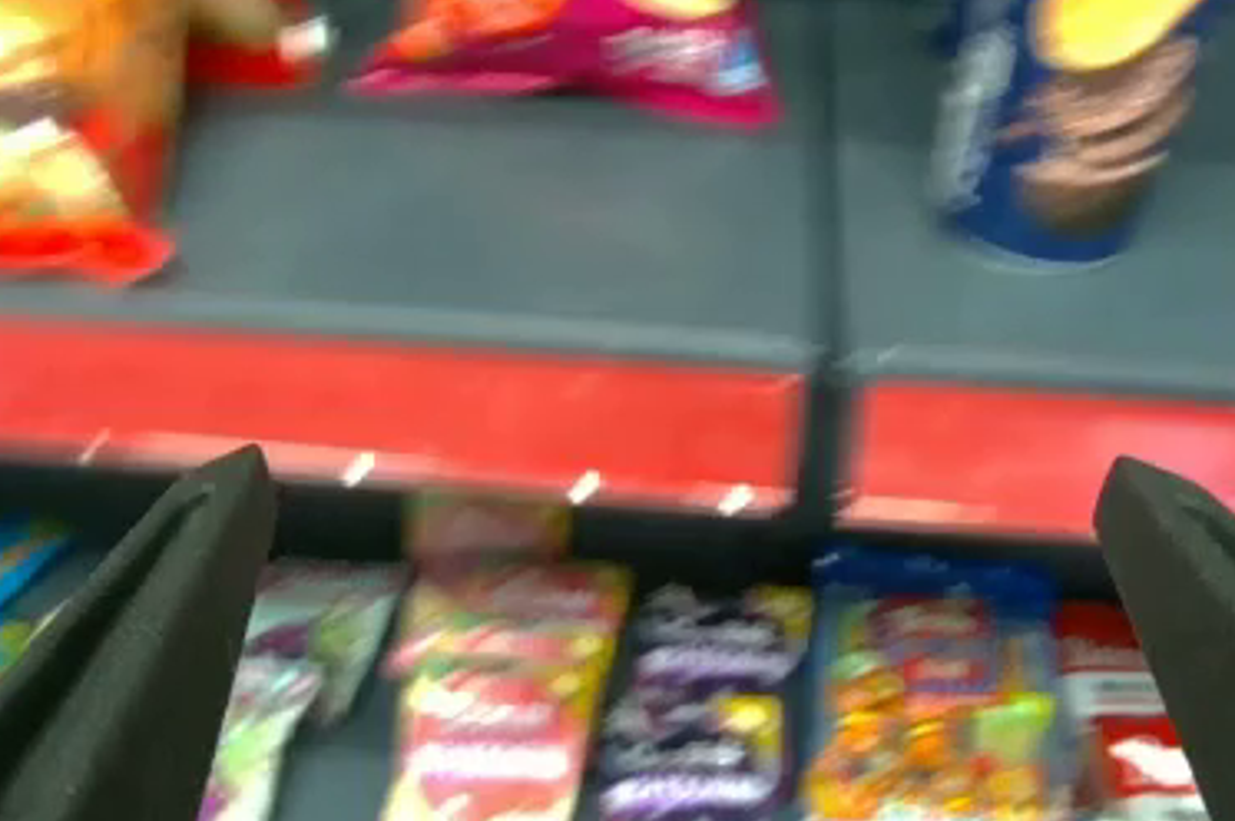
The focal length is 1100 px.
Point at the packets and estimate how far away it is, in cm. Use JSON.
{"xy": [647, 749], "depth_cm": 68.5}
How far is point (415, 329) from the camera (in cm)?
33.3
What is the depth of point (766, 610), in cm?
73.7
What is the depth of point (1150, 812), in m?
0.650
